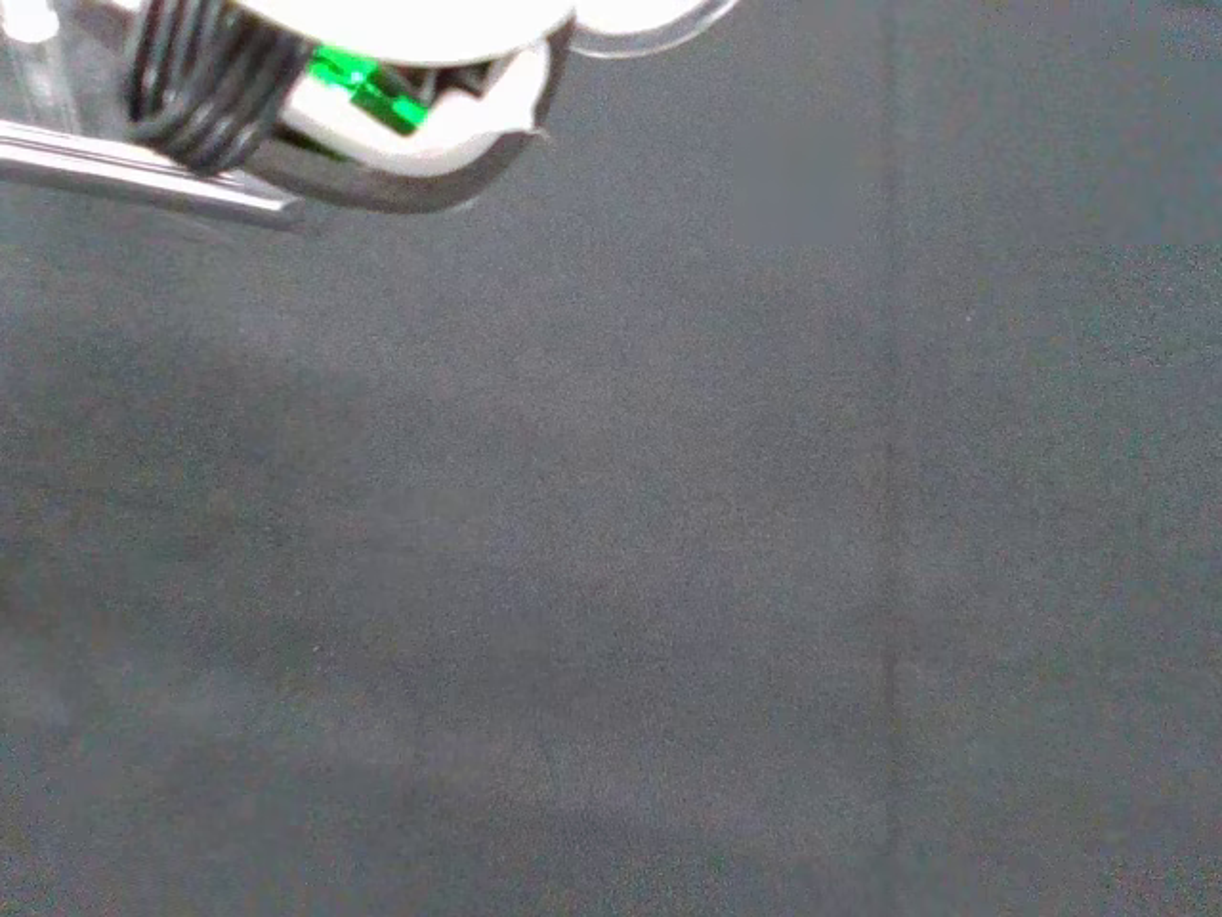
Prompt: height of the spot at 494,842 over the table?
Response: 0.000 metres

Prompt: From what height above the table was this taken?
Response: 0.279 metres

